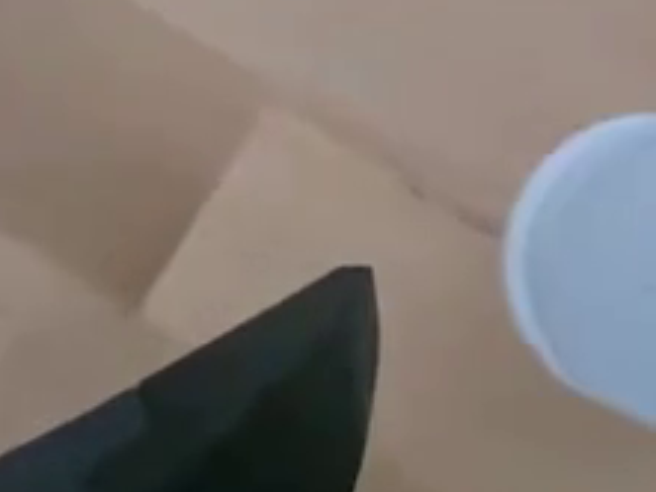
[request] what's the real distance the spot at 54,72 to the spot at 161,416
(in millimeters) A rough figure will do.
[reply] In the real scene, the spot at 54,72 and the spot at 161,416 are separated by 123 mm, point to point.
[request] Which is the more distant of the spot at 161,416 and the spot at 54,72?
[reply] Given the spot at 161,416 and the spot at 54,72, the farther one from the lens is the spot at 54,72.
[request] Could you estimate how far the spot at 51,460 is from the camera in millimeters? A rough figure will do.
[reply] The spot at 51,460 sits 70 mm from the camera.
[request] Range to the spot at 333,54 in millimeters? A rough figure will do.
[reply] The z-distance from the camera to the spot at 333,54 is 176 mm.
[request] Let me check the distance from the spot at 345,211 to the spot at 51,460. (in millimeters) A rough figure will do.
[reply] The direct distance between the spot at 345,211 and the spot at 51,460 works out to 110 mm.
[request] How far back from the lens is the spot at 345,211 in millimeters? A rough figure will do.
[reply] The distance between the lens and the spot at 345,211 is 176 mm.
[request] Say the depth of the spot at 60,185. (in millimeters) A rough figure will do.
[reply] Seen from the camera, the spot at 60,185 lies at a depth of 185 mm.
